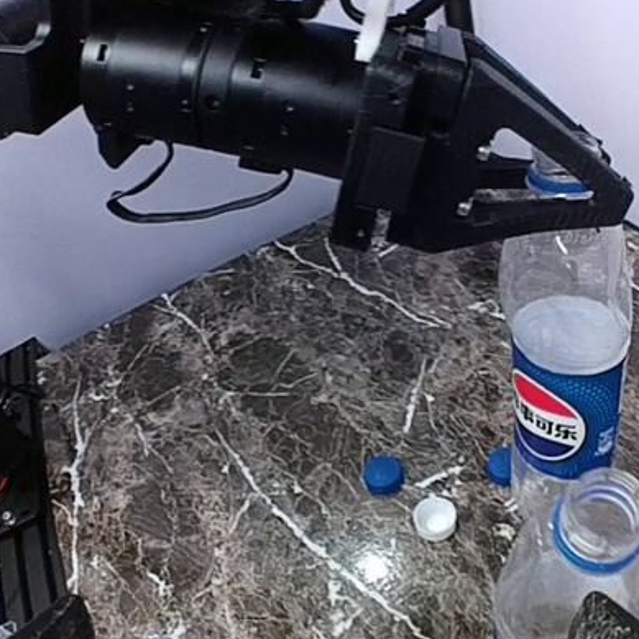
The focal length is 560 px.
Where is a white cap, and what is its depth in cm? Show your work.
Location: (434, 514)
Opposite edges: (434, 496), (434, 541)
Apparent size = 541 - 496 = 45 px
True size ≈ 3.3 cm
Distance = focal length · true size / apparent size = 560 · 3.3 / 45 = 41.1 cm
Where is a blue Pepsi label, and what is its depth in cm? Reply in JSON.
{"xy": [565, 411], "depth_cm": 23.9}
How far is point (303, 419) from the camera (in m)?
0.50
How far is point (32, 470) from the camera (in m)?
0.51
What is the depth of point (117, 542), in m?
0.44
